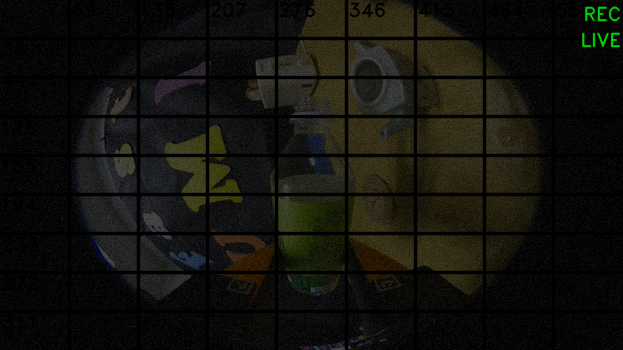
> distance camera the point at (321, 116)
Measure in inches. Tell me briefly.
Close to 3.6 in.
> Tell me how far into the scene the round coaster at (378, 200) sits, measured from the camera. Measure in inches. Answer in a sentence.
Its depth is about 12.2 in.
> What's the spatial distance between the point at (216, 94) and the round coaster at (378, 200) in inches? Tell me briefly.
Around 25.4 in, point to point.
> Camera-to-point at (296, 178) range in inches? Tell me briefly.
Roughly 3.4 in.
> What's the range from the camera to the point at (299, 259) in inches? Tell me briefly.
Estimated at 3.8 in.
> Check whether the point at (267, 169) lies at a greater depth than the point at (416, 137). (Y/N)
Y.
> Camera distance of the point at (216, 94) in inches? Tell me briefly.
Close to 16.0 in.
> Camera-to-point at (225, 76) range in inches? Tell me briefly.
About 15.5 in from the camera.
